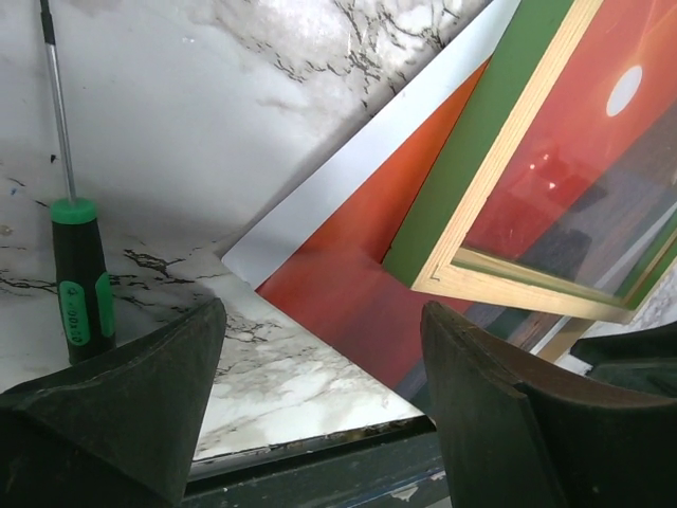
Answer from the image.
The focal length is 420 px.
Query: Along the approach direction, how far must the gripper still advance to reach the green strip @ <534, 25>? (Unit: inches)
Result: 2.9
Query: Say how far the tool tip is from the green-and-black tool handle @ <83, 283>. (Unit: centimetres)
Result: 7.5
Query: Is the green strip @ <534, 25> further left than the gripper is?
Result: No
